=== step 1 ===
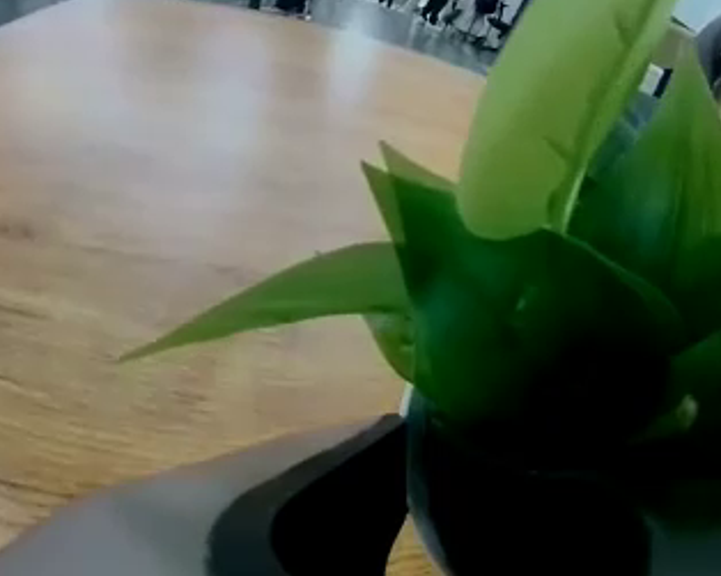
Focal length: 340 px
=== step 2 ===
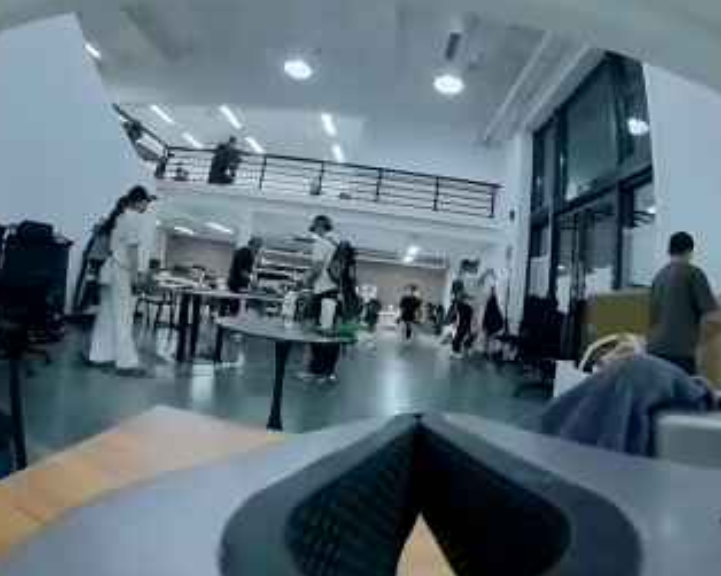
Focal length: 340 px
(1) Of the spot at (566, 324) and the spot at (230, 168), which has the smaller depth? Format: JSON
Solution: {"answer": "spot at (566, 324)"}
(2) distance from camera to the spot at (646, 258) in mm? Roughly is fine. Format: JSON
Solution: {"answer_mm": 2896}
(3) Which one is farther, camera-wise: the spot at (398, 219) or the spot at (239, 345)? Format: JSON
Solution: {"answer": "spot at (398, 219)"}
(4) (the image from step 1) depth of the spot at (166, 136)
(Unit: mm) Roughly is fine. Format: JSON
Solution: {"answer_mm": 276}
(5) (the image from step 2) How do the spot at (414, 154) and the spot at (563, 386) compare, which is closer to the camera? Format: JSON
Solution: {"answer": "spot at (563, 386)"}
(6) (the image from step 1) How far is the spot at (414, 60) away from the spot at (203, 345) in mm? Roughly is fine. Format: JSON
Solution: {"answer_mm": 750}
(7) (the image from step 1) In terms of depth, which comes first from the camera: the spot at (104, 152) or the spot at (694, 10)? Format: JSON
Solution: {"answer": "spot at (104, 152)"}
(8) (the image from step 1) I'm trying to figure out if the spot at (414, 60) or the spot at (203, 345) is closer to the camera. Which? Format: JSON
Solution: {"answer": "spot at (203, 345)"}
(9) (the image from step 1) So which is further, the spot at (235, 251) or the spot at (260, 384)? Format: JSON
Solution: {"answer": "spot at (235, 251)"}
